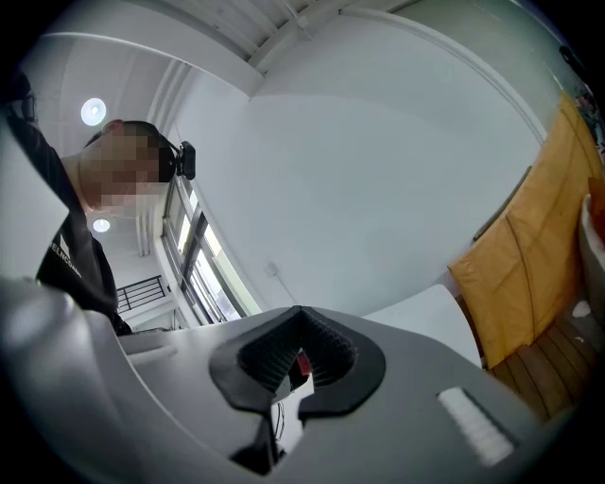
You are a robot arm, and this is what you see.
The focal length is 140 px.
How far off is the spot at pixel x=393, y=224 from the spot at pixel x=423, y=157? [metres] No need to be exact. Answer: A string stretched from the spot at pixel x=423, y=157 to the spot at pixel x=393, y=224 would measure 0.34 metres.
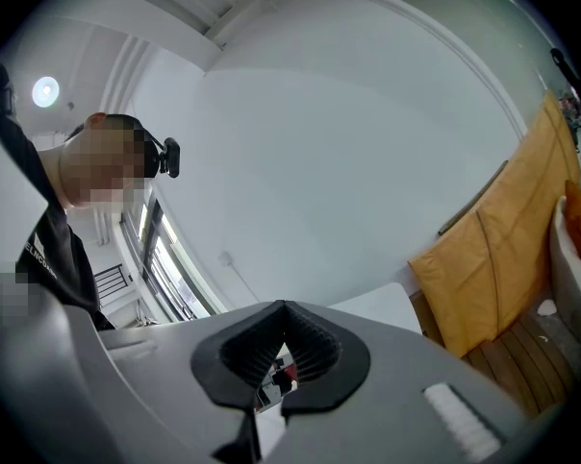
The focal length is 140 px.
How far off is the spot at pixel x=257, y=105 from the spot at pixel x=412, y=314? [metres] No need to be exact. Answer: A string stretched from the spot at pixel x=412, y=314 to the spot at pixel x=257, y=105 would measure 1.03 metres.
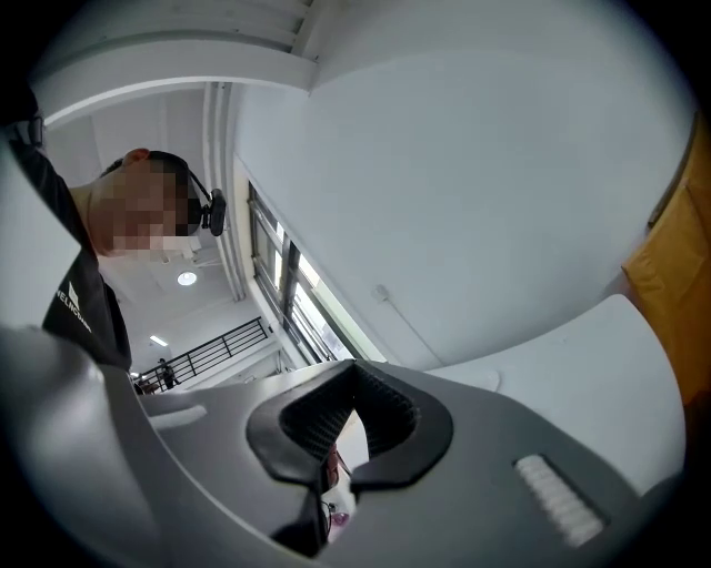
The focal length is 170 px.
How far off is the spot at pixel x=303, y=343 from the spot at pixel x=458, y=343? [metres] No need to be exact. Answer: A string stretched from the spot at pixel x=458, y=343 to the spot at pixel x=303, y=343 would measure 3.32 metres.
